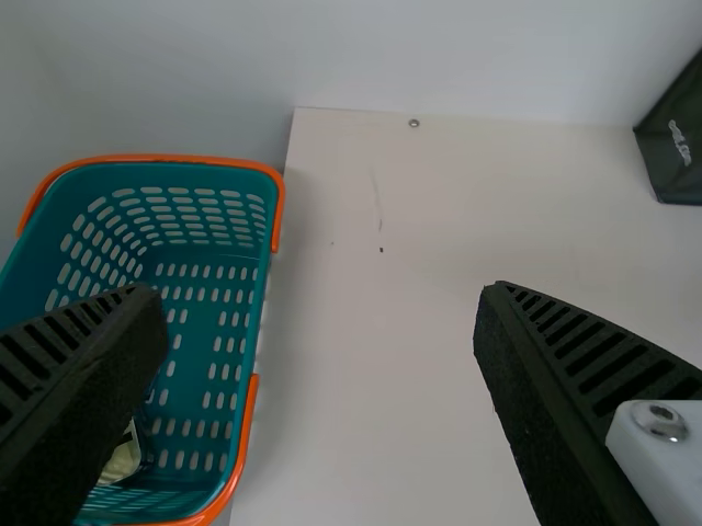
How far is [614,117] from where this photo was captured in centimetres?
60.0

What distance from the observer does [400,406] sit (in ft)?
1.389

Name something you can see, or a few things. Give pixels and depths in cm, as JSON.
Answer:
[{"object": "basket", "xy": [225, 318], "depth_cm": 61.0}]

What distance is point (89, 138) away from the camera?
0.668m

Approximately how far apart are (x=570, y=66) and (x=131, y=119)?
2.056ft

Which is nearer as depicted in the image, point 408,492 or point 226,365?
point 408,492

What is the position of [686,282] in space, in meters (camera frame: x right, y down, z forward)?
(0.391, 0.030, 0.494)

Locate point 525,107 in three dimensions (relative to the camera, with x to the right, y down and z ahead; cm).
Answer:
(24.5, -20.8, 59.5)

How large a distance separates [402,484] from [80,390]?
376 mm

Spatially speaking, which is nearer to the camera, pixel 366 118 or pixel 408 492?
pixel 408 492

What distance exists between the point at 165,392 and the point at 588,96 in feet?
2.265

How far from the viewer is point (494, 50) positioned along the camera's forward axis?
52.4cm

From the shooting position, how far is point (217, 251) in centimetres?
65.3

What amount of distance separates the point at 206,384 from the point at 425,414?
30.2cm

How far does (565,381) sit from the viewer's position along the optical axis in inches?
3.06

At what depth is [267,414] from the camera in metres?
0.417

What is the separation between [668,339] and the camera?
461mm

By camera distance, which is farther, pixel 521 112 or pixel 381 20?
pixel 521 112
